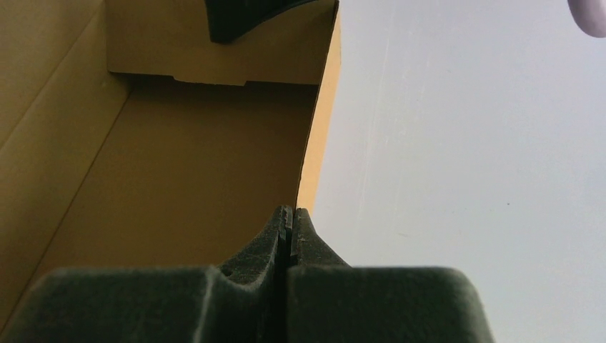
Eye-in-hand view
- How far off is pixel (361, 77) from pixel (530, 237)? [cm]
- approx. 42.2 centimetres
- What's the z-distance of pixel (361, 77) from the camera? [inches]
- approx. 23.6 inches
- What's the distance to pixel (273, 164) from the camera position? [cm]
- approx. 22.0 centimetres
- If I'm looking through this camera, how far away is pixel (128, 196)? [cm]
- approx. 22.3 centimetres
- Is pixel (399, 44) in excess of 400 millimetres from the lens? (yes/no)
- yes
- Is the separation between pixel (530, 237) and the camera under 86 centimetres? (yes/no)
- yes
